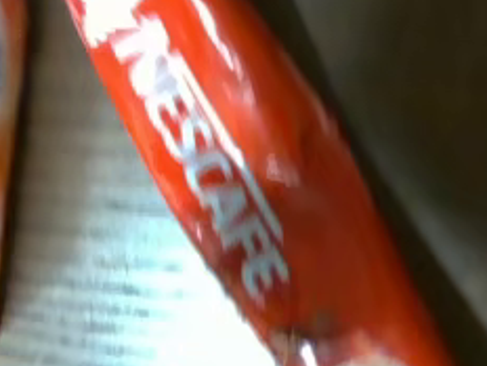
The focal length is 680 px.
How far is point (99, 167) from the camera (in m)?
0.125
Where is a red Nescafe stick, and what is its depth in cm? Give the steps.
Location: (244, 152)
Endpoints: (208, 264), (355, 166)
Apparent size = √((355 − 208)² + (264 − 166)²) = 177 px
Physical size ≈ 2.9 cm
Depth = focal length × physical size / apparent size = 680 × 2.9 / 177 = 11.1 cm
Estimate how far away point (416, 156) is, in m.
0.113
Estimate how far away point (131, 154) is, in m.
0.123
